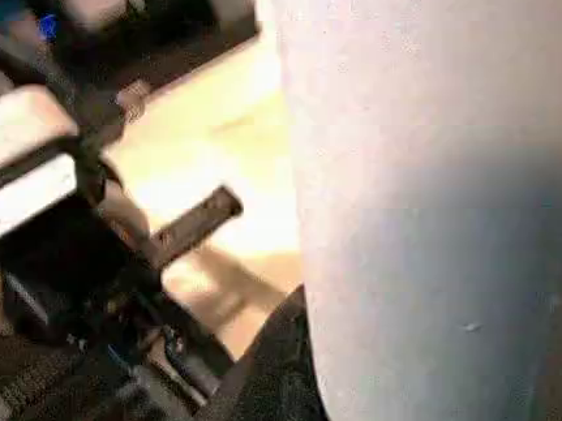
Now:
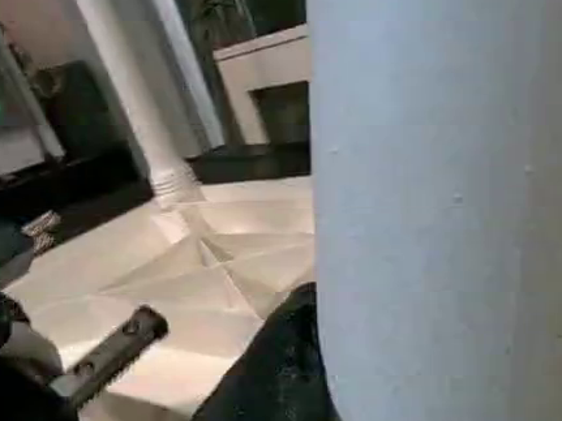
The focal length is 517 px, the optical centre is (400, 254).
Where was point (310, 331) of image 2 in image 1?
on the gripper
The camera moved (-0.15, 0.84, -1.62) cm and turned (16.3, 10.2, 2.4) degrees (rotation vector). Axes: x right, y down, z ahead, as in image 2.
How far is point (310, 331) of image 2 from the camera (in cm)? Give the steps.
Same point in image 1: it moves with the camera, so can't triangulate
Estimated depth ≈ 7.6 cm
